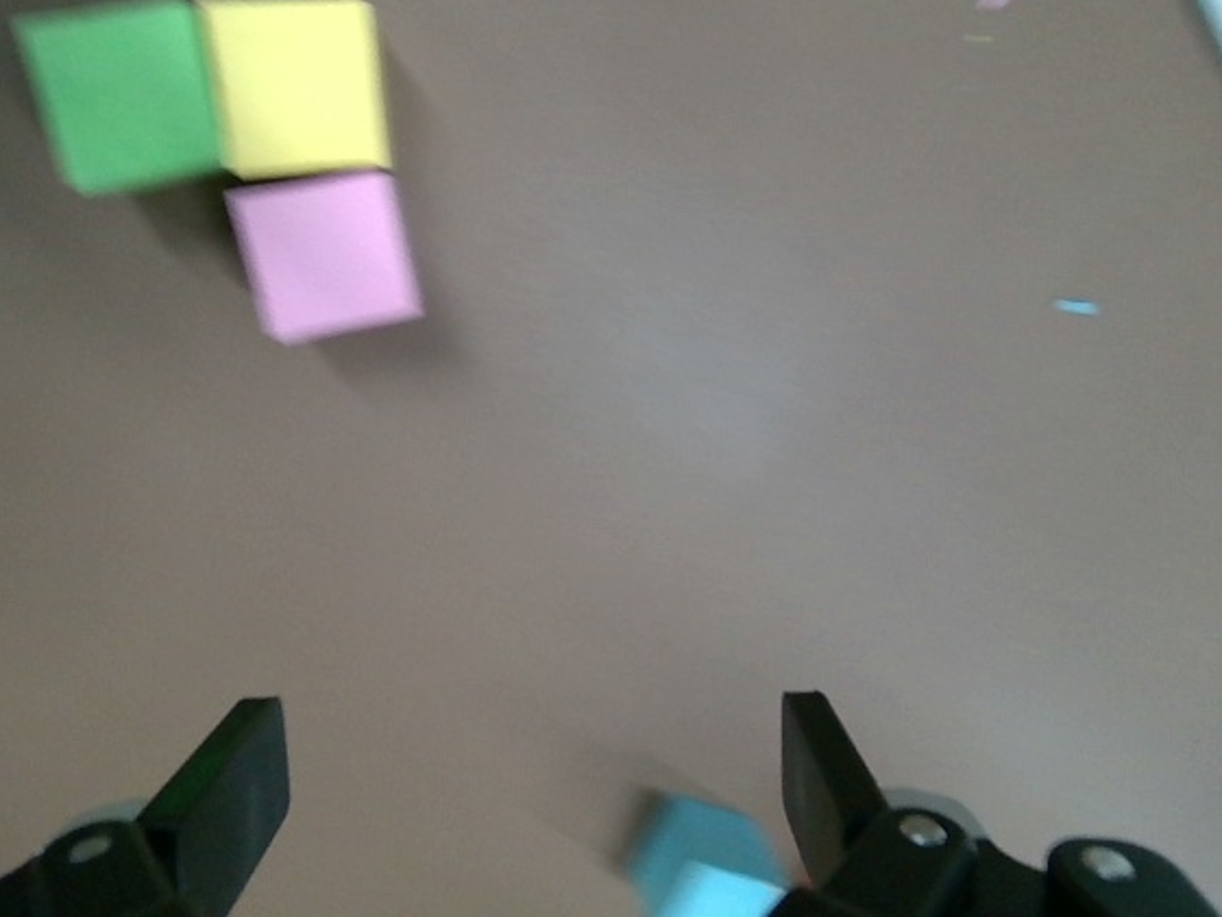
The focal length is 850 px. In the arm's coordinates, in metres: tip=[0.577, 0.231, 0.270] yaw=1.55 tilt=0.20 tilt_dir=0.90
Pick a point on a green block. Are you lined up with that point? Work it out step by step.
Green block: at (118, 68)
Going straight down, the gripper lands at: (475, 391)
Offset right in the picture ≈ -0.130 m
Offset up in the picture ≈ 0.145 m
Picture right, in the arm's axes = (cos(yaw), sin(yaw)) = (cos(1.55), sin(1.55)) = (0.021, 1.000)
Picture up, in the arm's axes = (-sin(yaw), cos(yaw)) = (-1.000, 0.021)
Move = offset right × picture right + offset up × picture up = -0.130 × (0.021, 1.000) + 0.145 × (-1.000, 0.021) = (-0.148, -0.127) m
Goal = tip + move = (0.577, 0.231) + (-0.148, -0.127) = (0.429, 0.104) m
Distance to move = √((-0.148)² + (-0.127)²) = 0.195 m
Lined up (within 0.02 m)? 0.195 ≥ 0.02, so no
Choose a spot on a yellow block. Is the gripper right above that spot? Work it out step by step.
Yellow block: at (297, 72)
Going straight down, the gripper lands at: (475, 391)
Offset right in the picture ≈ -0.066 m
Offset up in the picture ≈ 0.145 m
Picture right, in the arm's axes = (cos(yaw), sin(yaw)) = (cos(1.55), sin(1.55)) = (0.021, 1.000)
Picture up, in the arm's axes = (-sin(yaw), cos(yaw)) = (-1.000, 0.021)
Move = offset right × picture right + offset up × picture up = -0.066 × (0.021, 1.000) + 0.145 × (-1.000, 0.021) = (-0.146, -0.063) m
Goal = tip + move = (0.577, 0.231) + (-0.146, -0.063) = (0.431, 0.168) m
Distance to move = √((-0.146)² + (-0.063)²) = 0.159 m
Lined up (within 0.02 m)? 0.159 ≥ 0.02, so no
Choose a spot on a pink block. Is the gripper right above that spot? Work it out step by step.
Pink block: at (321, 240)
Going straight down, the gripper lands at: (475, 391)
Offset right in the picture ≈ -0.062 m
Offset up in the picture ≈ 0.080 m
Picture right, in the arm's axes = (cos(yaw), sin(yaw)) = (cos(1.55), sin(1.55)) = (0.021, 1.000)
Picture up, in the arm's axes = (-sin(yaw), cos(yaw)) = (-1.000, 0.021)
Move = offset right × picture right + offset up × picture up = -0.062 × (0.021, 1.000) + 0.080 × (-1.000, 0.021) = (-0.081, -0.060) m
Goal = tip + move = (0.577, 0.231) + (-0.081, -0.060) = (0.496, 0.171) m
Distance to move = √((-0.081)² + (-0.060)²) = 0.101 m
Lined up (within 0.02 m)? 0.101 ≥ 0.02, so no
